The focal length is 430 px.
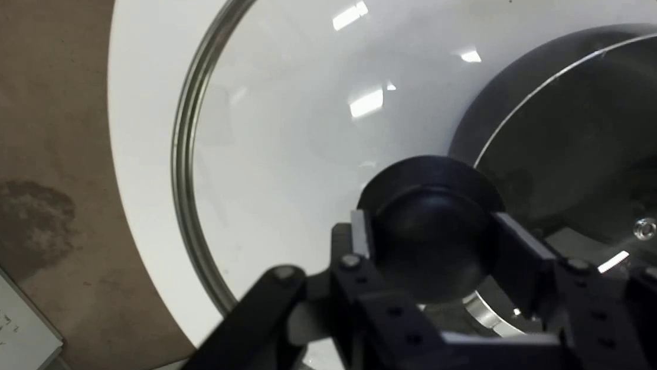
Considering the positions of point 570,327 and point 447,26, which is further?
point 447,26

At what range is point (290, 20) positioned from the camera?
36.7 cm

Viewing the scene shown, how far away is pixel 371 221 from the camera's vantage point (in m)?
0.159

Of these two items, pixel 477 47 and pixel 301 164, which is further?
pixel 301 164

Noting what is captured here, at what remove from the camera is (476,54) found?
36.1 cm

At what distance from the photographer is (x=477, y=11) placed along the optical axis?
348 mm

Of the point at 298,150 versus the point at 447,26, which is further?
the point at 298,150

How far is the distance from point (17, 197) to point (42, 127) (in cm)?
26.2

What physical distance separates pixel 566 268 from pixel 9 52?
1.450 metres

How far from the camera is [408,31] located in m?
0.360

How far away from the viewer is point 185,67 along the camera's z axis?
0.393m

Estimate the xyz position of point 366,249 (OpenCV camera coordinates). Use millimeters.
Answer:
(12, 20, 135)

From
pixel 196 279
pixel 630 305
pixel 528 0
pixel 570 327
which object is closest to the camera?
pixel 570 327

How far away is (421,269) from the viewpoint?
0.153m

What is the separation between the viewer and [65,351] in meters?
1.588

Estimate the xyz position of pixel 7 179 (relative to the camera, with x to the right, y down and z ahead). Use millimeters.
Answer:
(-952, -16, 1338)

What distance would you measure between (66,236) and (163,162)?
118.2 cm

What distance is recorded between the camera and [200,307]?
1.650ft

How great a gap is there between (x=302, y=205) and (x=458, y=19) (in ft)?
0.729

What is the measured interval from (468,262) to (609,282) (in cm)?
4.5

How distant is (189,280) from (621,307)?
457 mm

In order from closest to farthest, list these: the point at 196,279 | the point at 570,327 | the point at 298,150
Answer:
the point at 570,327
the point at 298,150
the point at 196,279

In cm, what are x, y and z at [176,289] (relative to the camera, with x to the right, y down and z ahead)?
(-17.0, 11.7, 49.5)
